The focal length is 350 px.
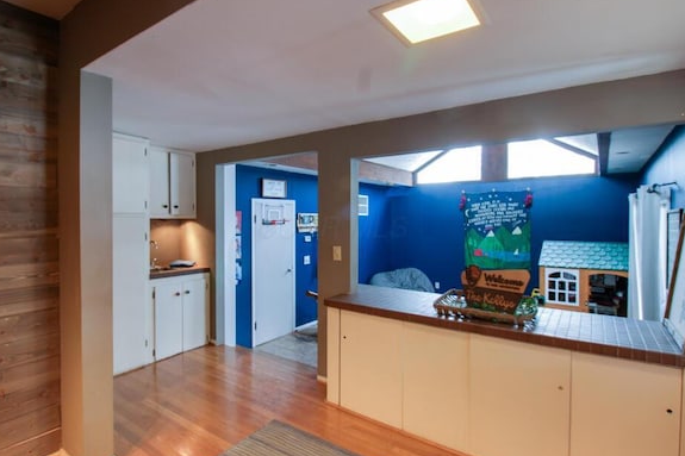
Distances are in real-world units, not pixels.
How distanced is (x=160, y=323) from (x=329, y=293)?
1956 mm

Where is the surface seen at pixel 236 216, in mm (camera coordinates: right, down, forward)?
(-1380, -156, 4475)

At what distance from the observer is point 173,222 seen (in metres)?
4.37

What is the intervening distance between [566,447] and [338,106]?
254 centimetres

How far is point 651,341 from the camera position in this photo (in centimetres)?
191

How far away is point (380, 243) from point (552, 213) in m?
3.24

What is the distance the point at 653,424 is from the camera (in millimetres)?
1796

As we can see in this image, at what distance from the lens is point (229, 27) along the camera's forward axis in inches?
56.9

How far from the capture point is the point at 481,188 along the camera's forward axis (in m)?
6.69

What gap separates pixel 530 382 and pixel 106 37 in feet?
9.63

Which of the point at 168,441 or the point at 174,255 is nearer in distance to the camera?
the point at 168,441

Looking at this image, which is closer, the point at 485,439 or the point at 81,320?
the point at 81,320

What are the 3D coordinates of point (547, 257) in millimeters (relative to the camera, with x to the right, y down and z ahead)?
(3360, 488, 5829)

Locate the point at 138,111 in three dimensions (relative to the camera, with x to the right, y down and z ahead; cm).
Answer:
(-156, -89, 262)

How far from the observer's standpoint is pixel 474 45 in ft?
5.42

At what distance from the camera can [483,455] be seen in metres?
2.23

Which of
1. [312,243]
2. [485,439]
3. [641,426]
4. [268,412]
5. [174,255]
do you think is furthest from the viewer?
[312,243]

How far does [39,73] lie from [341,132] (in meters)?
2.11

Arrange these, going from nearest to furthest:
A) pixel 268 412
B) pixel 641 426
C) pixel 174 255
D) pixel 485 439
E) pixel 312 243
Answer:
1. pixel 641 426
2. pixel 485 439
3. pixel 268 412
4. pixel 174 255
5. pixel 312 243

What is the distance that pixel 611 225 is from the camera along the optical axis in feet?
18.6

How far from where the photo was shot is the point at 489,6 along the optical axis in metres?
1.34

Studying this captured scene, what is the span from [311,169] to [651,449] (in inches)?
168

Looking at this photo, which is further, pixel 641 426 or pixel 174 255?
pixel 174 255
